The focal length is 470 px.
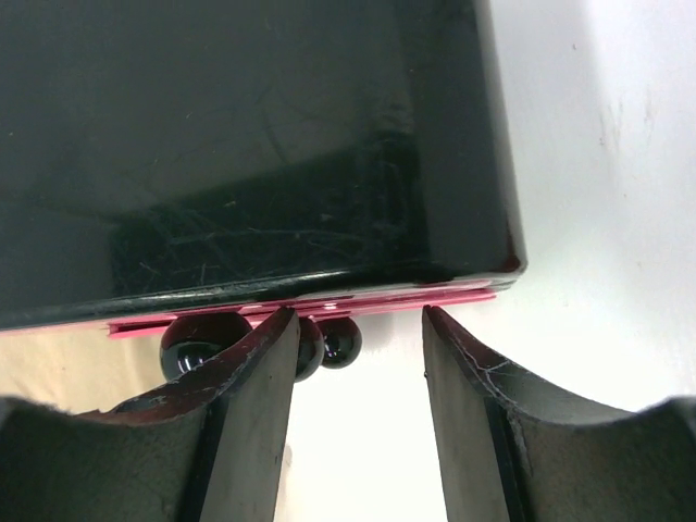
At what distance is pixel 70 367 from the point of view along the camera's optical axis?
331mm

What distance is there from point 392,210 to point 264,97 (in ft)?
0.165

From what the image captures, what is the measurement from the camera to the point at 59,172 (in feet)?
0.486

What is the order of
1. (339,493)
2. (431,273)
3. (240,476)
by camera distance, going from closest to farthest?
(240,476)
(431,273)
(339,493)

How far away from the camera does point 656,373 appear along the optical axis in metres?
0.242

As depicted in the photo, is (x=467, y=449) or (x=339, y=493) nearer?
(x=467, y=449)

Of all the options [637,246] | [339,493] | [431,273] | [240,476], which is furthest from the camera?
[339,493]

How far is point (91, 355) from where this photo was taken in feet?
1.065

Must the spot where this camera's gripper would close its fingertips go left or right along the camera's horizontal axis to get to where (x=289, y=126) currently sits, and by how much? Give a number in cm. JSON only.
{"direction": "left", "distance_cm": 1.9}

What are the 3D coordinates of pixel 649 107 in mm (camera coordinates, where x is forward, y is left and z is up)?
(253, -167, 85)

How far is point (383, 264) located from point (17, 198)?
11.9 centimetres

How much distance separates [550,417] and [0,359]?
0.409 metres

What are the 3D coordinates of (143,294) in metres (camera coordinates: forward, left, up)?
(0.135, 0.058, -0.009)

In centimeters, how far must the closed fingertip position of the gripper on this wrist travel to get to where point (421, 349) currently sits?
14.1

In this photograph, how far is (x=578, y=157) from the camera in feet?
0.861

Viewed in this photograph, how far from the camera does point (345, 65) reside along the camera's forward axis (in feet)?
0.427

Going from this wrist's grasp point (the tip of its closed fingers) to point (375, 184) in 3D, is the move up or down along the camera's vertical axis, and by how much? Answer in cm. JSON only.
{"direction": "up", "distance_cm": 3.8}

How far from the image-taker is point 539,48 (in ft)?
0.898

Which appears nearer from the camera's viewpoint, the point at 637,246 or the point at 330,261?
the point at 330,261

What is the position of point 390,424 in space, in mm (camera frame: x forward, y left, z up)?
(282, -26, -99)

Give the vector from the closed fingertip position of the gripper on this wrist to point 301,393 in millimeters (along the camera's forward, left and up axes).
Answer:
(152, 32, -67)

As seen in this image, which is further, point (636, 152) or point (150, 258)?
point (636, 152)

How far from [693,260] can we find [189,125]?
0.832ft

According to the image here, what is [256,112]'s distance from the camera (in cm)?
13.5

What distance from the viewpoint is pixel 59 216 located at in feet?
0.478

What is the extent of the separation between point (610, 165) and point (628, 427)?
0.851ft

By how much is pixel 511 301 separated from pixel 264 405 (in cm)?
20.2
